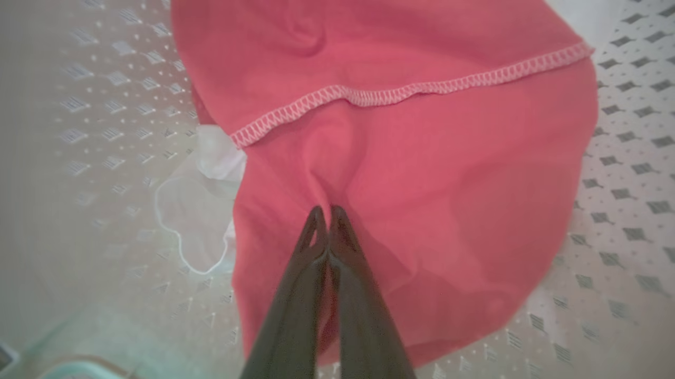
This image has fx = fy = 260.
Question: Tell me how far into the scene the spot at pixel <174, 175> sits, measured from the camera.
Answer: That's 15.4 cm.

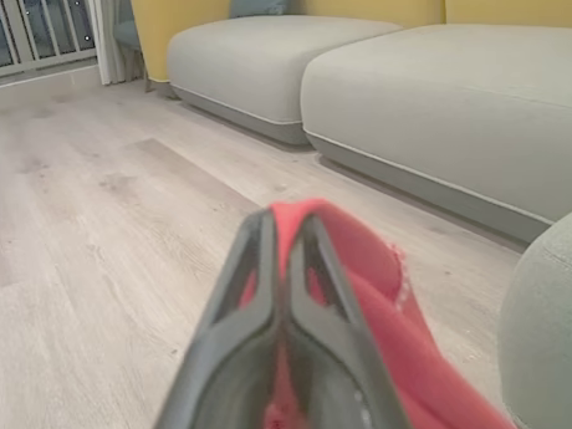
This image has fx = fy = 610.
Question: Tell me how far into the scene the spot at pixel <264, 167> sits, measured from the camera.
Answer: That's 204.5 cm.

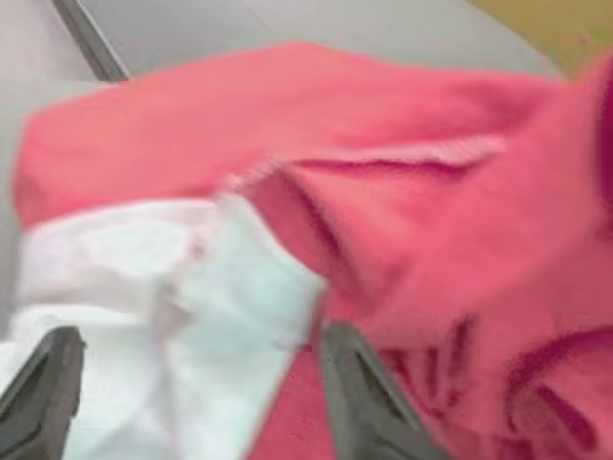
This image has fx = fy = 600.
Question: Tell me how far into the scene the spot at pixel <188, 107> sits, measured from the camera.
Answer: That's 22.7 cm.

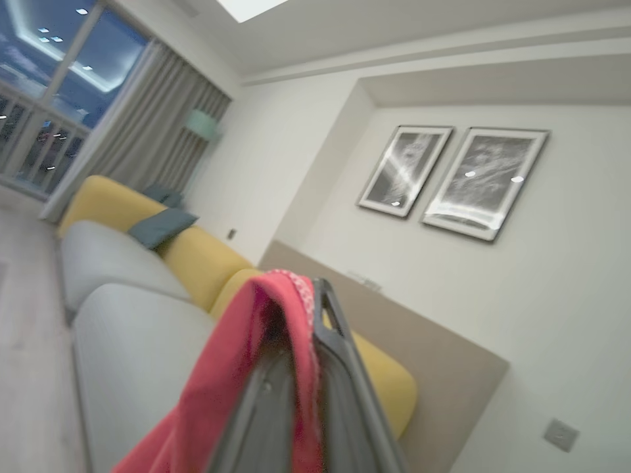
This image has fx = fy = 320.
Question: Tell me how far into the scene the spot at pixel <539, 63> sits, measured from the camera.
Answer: That's 153.3 cm.

